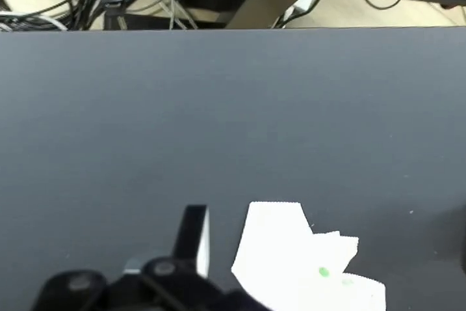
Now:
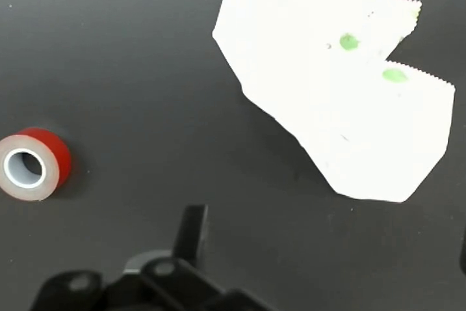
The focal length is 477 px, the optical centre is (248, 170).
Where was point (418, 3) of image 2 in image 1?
[357, 238]
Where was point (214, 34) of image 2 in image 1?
[233, 270]
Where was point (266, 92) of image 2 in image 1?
[271, 304]
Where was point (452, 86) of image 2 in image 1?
[382, 285]
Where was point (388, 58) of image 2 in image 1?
[343, 271]
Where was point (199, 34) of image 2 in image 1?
[223, 271]
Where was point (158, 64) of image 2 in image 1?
hidden
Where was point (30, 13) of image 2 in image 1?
[104, 270]
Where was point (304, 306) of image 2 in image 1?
out of view
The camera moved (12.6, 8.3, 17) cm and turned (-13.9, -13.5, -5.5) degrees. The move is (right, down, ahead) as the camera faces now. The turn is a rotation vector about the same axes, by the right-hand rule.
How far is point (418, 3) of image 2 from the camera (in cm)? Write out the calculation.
In image 1: (357, 238)
Lens distortion: small
Without the rotation = (357, 238) rotated by (13.9, 13.5, 5.5) degrees = (481, 139)
Disparity in y = 139 - 3 = 136 px
Pixels from centre = 139 - 170 = -31 px
Depth = (focal length · move down - pixels from centre · move ahead) / disparity = (477 · 8.3 - (-31) · 17) / 136 = (3959.1 - (-527)) / 136 = 4486.1 / 136 = 33.0 cm
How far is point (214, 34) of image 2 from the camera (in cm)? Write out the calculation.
In image 1: (233, 270)
Lens distortion: small
Without the rotation = (233, 270) rotated by (13.9, 13.5, 5.5) degrees = (342, 157)
Disparity in x = 342 - 214 = 128 px
Pixels from centre = 342 - 248 = 94 px
Depth = (focal length · move right - pixels from centre · move ahead) / disparity = (477 · 12.6 - 94 · 17) / 128 = (6010.2 - 1598) / 128 = 4412.2 / 128 = 34.5 cm
